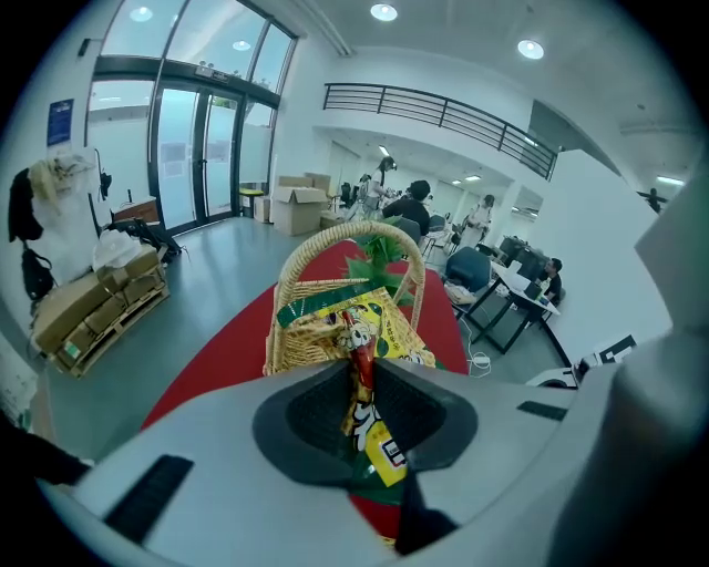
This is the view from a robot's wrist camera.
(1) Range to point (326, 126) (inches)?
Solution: Relative to the camera, point (326, 126) sits at a depth of 129.1in.
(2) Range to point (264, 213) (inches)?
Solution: Relative to the camera, point (264, 213) sits at a depth of 111.7in.
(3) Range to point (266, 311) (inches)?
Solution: Relative to the camera, point (266, 311) sits at a depth of 17.4in.
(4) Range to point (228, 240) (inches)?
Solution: Relative to the camera, point (228, 240) sits at a depth of 83.6in.
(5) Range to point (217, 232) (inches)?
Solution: Relative to the camera, point (217, 232) sits at a depth of 89.6in.
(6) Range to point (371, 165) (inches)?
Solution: Relative to the camera, point (371, 165) sits at a depth of 171.7in.
